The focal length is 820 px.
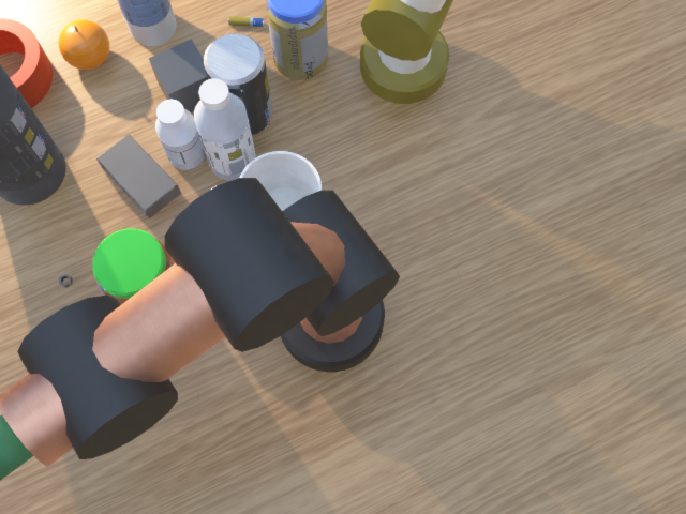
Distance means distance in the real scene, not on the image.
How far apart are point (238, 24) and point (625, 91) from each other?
0.49 metres

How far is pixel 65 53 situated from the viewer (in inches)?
38.76

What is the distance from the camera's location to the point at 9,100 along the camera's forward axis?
81.2cm

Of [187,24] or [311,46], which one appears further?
[187,24]

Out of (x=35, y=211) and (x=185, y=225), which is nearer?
(x=185, y=225)

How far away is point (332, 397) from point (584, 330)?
0.29 m

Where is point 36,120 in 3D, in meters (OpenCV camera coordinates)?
(-0.332, -0.148, 0.891)

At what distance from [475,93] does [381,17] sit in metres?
0.19

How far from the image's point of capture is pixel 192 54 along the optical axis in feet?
3.17

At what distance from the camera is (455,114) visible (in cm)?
100.2

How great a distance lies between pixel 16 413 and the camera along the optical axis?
2.015 feet

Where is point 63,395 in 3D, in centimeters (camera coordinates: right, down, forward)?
(-21.0, 10.5, 61.8)

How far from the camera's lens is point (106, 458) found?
0.86m

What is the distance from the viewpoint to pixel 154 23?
998mm

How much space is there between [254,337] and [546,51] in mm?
624

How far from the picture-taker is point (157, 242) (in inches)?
31.66

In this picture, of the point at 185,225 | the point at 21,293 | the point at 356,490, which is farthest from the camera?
the point at 21,293
